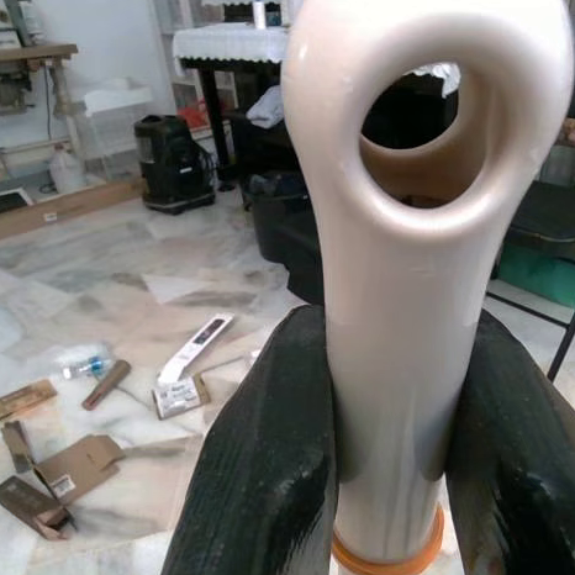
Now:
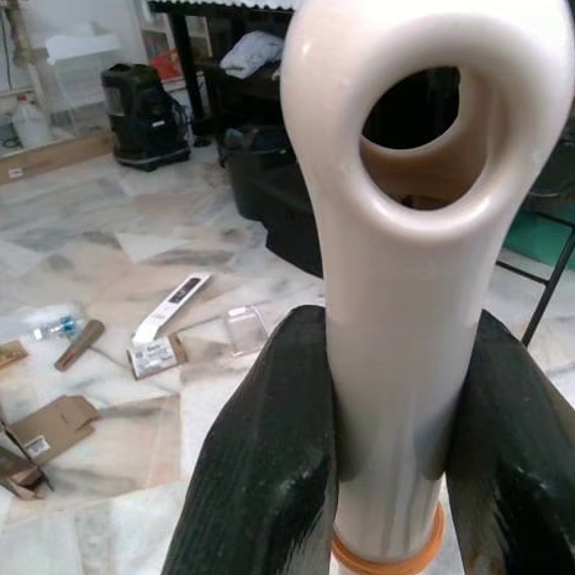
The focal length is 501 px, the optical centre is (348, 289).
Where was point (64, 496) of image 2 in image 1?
[88, 537]
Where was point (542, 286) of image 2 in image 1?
[562, 330]
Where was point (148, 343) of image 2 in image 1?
[173, 383]
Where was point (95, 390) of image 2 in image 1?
[121, 430]
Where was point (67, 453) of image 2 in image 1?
[92, 493]
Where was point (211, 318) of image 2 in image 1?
[234, 359]
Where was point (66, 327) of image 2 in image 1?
[93, 367]
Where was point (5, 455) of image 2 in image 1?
[33, 494]
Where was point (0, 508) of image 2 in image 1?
[25, 549]
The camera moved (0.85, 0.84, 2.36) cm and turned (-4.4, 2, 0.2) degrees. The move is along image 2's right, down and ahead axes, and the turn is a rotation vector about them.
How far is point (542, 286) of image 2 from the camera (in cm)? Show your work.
Same point in image 1: (562, 330)
Lens distortion: small
Without the rotation = (562, 330) rotated by (4.4, -2, -0.2) degrees = (541, 290)
Disparity in y = 290 - 286 = 4 px, too small to triangulate
Depth ≈ 144.3 cm
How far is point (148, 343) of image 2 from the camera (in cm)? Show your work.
Same point in image 1: (173, 383)
Lens distortion: small
Without the rotation = (173, 383) rotated by (4.4, -2, -0.2) degrees = (156, 345)
Disparity in x = 156 - 148 = 8 px, too small to triangulate
Depth ≈ 122.6 cm
